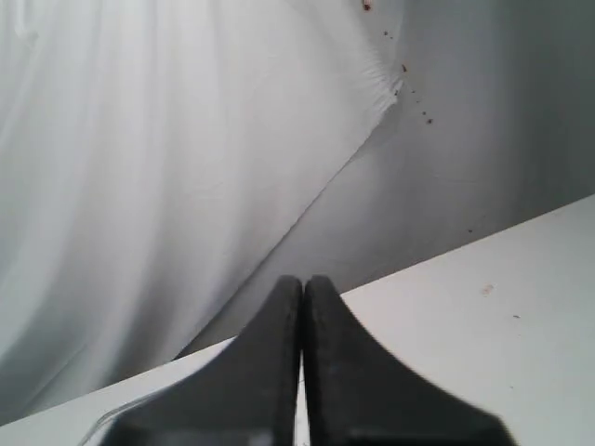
The picture puts the spot at pixel column 424, row 58 at a depth of 894 mm.
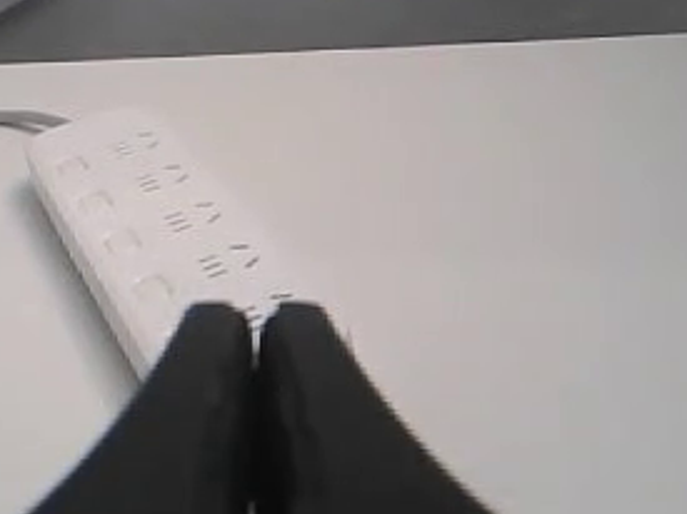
The picture puts the spot at pixel column 575, row 16 at a depth of 990 mm.
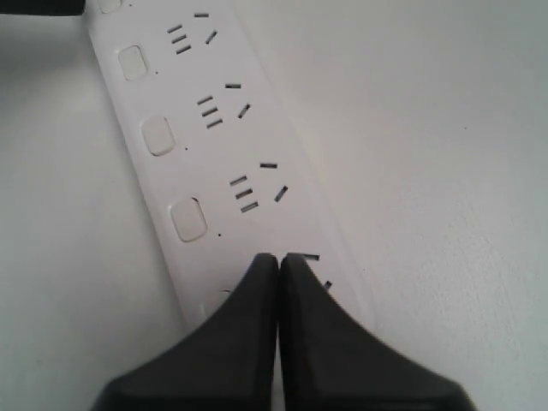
The picture puts the spot at pixel column 134, row 146 at a depth of 194 mm.
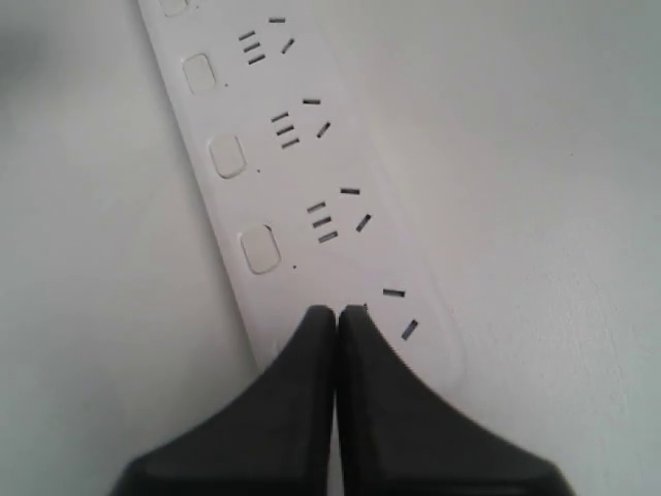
The picture puts the spot at pixel column 239, row 389 at a depth of 209 mm.
